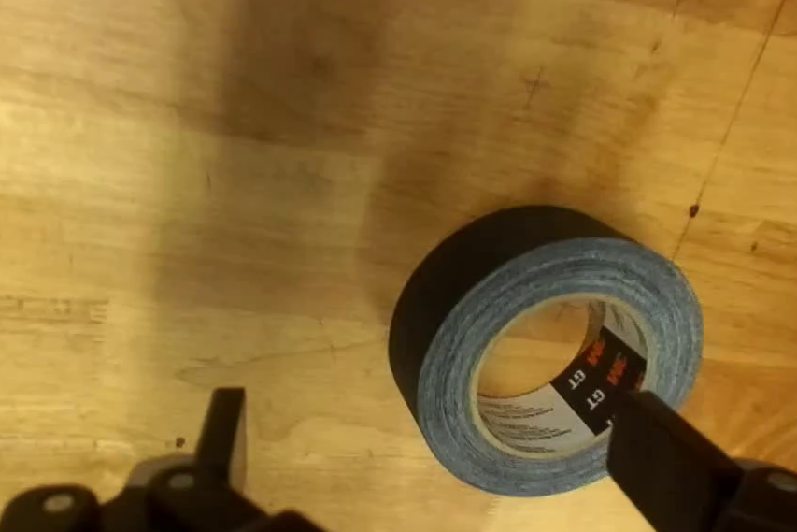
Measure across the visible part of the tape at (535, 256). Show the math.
Actual span ≈ 11.9 cm
Edge pixels: (429, 446), (642, 247)
Span in pixels = √((642 − 429)² + (446 − 247)²) = 291 px
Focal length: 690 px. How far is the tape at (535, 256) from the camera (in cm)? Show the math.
Distance from the camera = focal length × actual span / span in pixels = 690 × 11.9 / 291 = 28.2 cm
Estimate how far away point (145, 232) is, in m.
0.291
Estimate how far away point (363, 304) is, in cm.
32.1
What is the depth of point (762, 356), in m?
0.369
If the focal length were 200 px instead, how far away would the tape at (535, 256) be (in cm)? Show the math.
Distance from the camera = focal length × actual span / span in pixels = 200 × 11.9 / 291 = 8.2 cm
